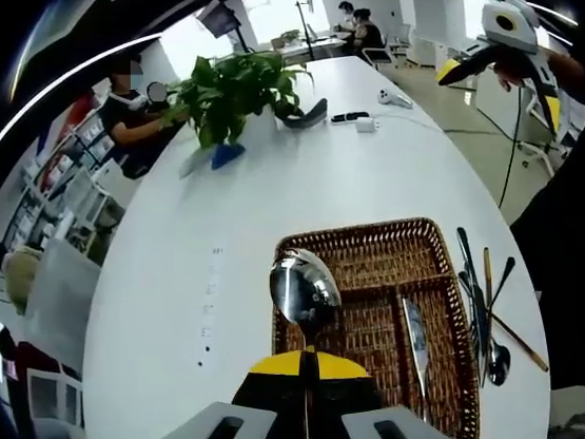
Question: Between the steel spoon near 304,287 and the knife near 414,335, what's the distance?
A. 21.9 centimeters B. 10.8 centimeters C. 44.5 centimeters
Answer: A

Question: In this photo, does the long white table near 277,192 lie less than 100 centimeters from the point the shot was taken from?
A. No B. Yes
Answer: B

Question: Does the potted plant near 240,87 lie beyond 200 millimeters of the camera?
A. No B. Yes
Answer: B

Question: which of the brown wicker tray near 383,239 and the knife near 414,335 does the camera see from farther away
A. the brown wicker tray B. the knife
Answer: A

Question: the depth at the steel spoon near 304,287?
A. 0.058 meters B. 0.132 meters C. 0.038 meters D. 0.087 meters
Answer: B

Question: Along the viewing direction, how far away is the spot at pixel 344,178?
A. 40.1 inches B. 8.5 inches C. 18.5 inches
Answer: C

